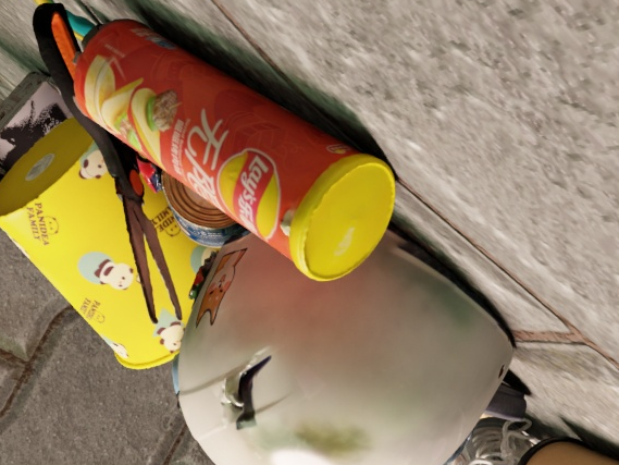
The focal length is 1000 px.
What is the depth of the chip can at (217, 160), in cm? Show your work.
Opposite edges: (71, 65), (380, 241)
Actual size parallel to the image plane ≈ 20.4 cm
Size in pixels = √((380 − 71)² + (241 − 65)²) = 356 px
Depth = focal length × actual size / size in pixels = 1000 × 20.4 / 356 = 57.3 cm
